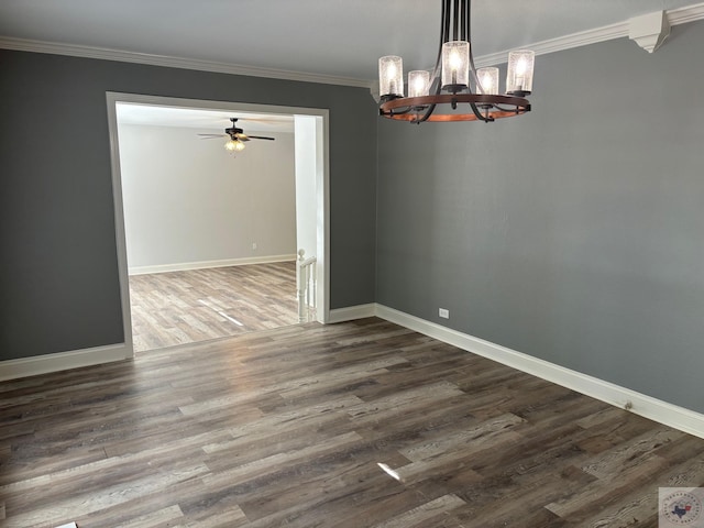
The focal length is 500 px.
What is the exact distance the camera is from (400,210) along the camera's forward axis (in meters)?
5.40

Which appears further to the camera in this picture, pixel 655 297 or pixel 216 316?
pixel 216 316

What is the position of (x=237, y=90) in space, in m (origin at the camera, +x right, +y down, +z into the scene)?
(-1.08, -1.63, 4.72)

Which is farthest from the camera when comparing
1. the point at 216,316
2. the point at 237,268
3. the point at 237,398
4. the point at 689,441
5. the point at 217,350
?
the point at 237,268

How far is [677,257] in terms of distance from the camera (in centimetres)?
319

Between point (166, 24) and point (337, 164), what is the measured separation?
7.83ft

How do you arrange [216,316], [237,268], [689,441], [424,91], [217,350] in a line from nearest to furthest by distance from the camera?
[424,91]
[689,441]
[217,350]
[216,316]
[237,268]

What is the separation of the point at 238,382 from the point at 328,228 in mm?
2073

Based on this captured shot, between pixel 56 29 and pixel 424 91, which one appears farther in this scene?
pixel 56 29

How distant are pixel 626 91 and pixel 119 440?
13.1 feet

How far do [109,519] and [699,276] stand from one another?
3.55 m

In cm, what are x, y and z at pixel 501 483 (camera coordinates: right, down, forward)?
(79, 117, 267)

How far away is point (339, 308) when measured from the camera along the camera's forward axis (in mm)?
5676

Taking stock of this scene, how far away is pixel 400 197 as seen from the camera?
17.6 ft

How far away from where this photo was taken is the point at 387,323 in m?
5.62

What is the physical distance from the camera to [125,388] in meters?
3.89

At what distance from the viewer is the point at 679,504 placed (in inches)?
97.8

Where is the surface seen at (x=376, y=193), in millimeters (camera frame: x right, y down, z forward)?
(280, -804, 5695)

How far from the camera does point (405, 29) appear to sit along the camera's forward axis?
344 centimetres

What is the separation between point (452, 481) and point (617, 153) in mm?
2437

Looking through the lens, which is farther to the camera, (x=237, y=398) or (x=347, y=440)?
(x=237, y=398)

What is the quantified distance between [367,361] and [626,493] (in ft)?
7.56

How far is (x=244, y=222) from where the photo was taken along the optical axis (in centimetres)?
997
